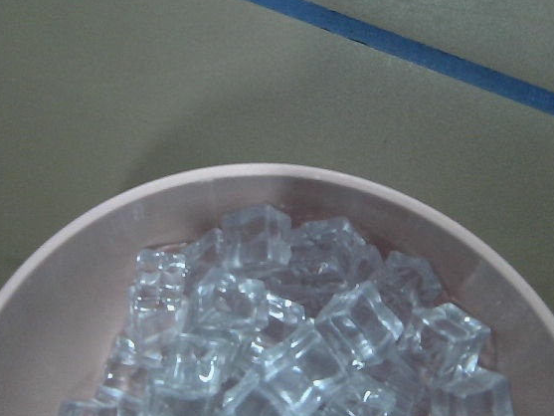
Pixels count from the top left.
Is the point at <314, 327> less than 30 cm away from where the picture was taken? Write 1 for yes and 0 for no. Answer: 1
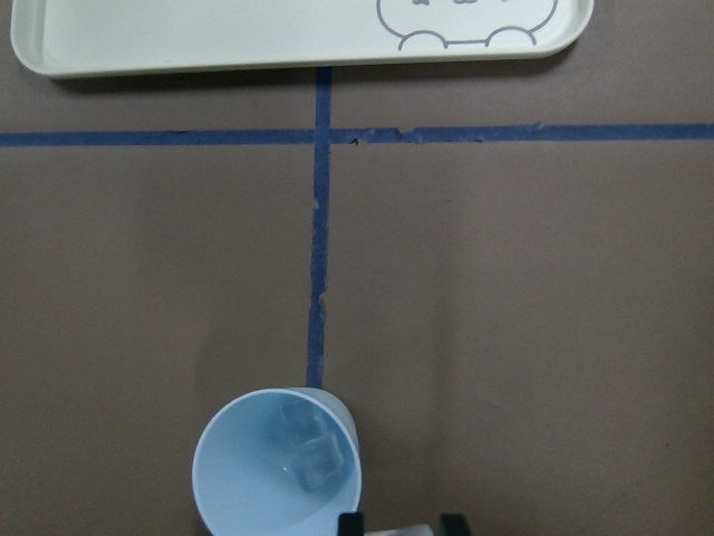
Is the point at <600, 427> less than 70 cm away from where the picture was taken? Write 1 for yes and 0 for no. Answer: 1
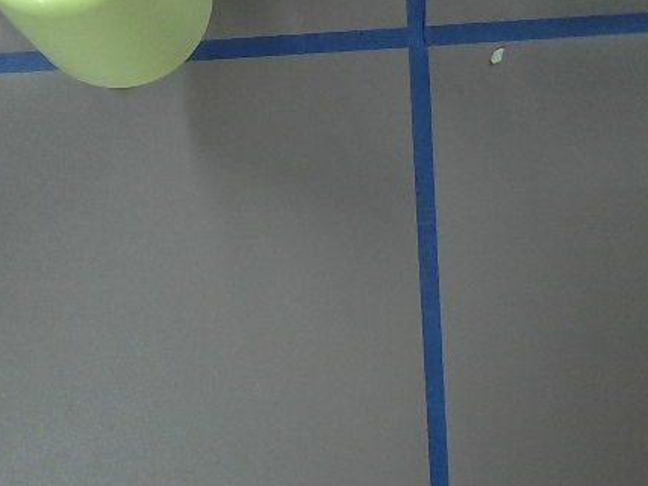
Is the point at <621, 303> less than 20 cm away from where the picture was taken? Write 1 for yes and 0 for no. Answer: 0
